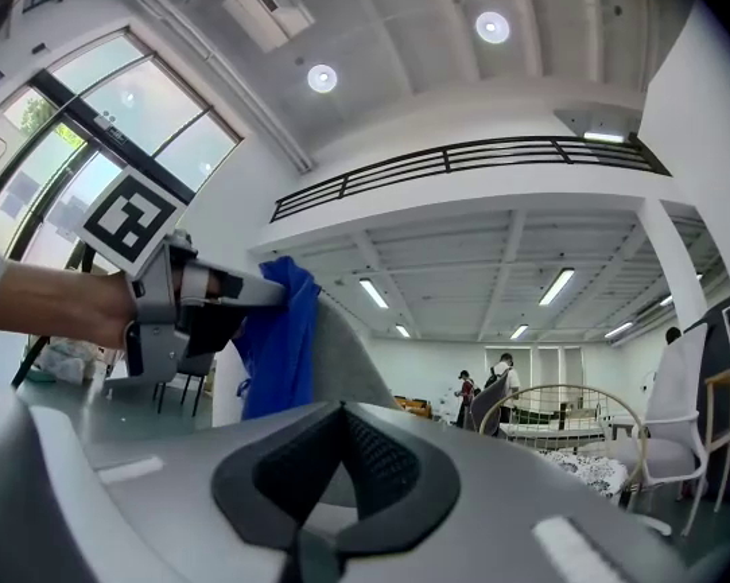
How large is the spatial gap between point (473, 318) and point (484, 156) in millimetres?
3688

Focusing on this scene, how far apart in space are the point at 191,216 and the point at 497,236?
4227mm

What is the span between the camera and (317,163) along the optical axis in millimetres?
4041

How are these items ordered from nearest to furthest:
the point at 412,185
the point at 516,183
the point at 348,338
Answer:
the point at 348,338 < the point at 516,183 < the point at 412,185

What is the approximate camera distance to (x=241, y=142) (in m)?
2.92

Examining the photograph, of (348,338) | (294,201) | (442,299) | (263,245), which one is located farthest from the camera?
(442,299)

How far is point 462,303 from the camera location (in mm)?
4199

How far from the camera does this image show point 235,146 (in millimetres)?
2930

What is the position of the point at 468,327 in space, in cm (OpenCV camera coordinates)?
(287.7, 97.9, 534.8)

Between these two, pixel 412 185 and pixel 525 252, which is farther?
pixel 525 252

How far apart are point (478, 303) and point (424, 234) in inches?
92.95

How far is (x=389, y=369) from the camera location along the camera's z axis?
5.59 m

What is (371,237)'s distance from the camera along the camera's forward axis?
2870mm

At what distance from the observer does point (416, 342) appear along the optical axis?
570.2 centimetres

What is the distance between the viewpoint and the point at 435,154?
2497 millimetres

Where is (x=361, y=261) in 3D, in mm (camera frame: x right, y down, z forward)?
(-53, -504, 3438)

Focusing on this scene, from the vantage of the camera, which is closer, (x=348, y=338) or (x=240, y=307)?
(x=240, y=307)

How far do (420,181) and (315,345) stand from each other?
2.40 meters

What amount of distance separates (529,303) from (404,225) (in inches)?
129.66

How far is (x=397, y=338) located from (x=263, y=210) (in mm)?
4821

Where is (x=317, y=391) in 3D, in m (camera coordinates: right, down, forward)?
(-0.051, 0.108, 0.201)

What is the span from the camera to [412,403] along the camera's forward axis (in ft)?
16.15

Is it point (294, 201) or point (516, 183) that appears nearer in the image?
point (516, 183)
